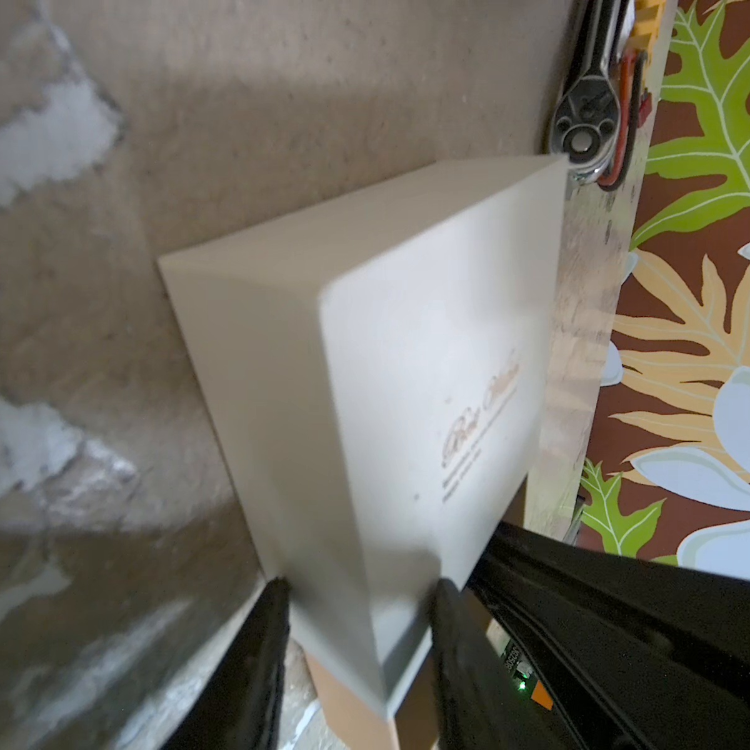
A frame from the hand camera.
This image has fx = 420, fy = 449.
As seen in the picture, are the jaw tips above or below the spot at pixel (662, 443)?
below
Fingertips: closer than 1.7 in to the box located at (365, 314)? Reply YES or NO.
NO
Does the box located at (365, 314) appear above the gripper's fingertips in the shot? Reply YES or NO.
YES
